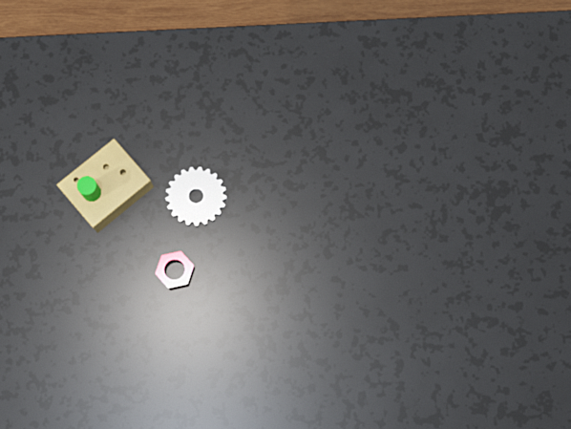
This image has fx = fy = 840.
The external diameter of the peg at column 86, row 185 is 1.8 cm.
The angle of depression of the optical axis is 76 deg.
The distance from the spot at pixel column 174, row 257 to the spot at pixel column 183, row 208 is 5.2 cm.
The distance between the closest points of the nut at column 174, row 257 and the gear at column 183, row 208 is 2.9 cm.
